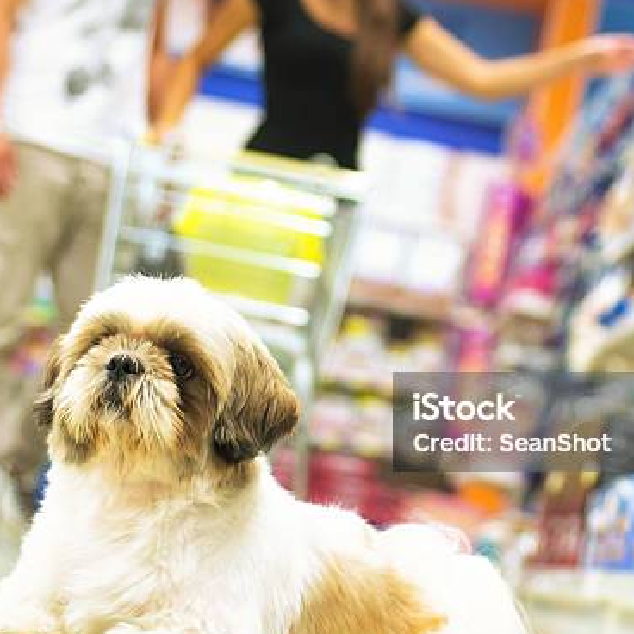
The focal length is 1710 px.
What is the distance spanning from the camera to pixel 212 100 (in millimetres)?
8963

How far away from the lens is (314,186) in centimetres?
402

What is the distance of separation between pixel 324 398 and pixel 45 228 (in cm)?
415

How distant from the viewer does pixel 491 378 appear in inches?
95.8

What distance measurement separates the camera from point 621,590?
4.34m

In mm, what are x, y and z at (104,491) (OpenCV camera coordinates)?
(-252, 207, 2031)

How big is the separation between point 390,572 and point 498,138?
7113mm

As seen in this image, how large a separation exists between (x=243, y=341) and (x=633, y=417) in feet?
10.0

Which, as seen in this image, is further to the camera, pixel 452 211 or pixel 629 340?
pixel 452 211

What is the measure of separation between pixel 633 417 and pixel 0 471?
179cm

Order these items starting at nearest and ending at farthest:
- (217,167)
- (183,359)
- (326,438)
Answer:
(183,359), (217,167), (326,438)

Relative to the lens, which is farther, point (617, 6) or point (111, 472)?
point (617, 6)

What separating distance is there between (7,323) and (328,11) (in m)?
1.17

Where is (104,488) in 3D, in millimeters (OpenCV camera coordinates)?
(-252, 203, 2031)

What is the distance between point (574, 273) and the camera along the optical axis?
7116 mm

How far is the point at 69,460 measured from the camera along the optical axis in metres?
2.05

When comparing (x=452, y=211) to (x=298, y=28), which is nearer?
(x=298, y=28)

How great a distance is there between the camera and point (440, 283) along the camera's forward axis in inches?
329

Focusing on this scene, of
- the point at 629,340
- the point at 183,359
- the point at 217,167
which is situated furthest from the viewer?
the point at 629,340

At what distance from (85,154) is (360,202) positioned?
0.74 meters

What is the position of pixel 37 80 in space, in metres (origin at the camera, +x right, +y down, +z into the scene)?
(-0.72, -0.61, 4.39)

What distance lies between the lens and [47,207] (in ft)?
14.2

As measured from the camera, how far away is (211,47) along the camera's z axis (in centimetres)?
455
